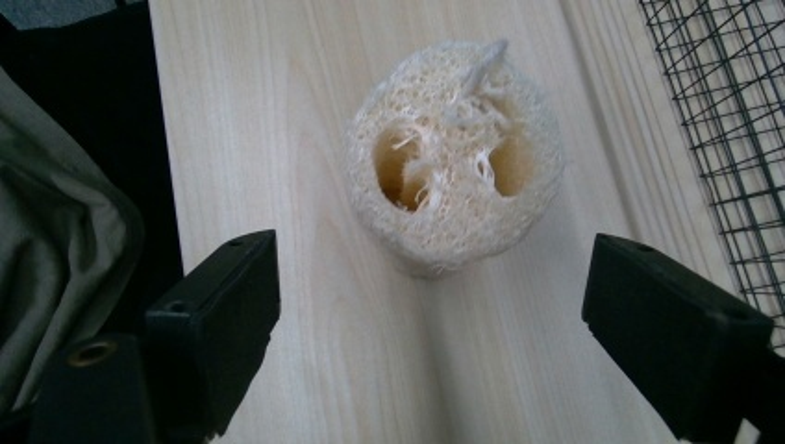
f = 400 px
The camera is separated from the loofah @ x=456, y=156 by 10.6 cm.
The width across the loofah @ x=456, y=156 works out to 5.7 cm.
